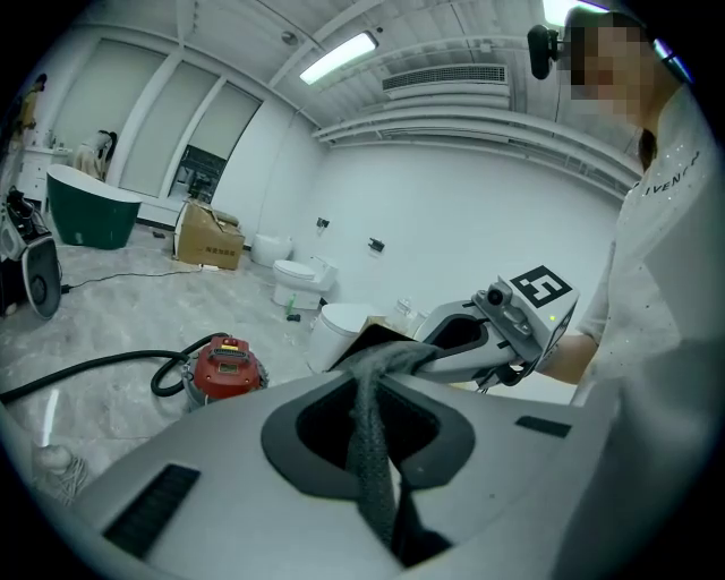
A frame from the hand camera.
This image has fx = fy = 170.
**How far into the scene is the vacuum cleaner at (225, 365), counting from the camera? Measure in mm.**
~446 mm

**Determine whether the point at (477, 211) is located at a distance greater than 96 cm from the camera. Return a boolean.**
true

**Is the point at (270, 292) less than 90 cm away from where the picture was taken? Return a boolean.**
false

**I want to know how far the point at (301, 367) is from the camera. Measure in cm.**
~116.9 cm

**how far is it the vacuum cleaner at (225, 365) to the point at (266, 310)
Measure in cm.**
~125.2 cm

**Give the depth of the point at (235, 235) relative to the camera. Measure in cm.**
~177.6 cm

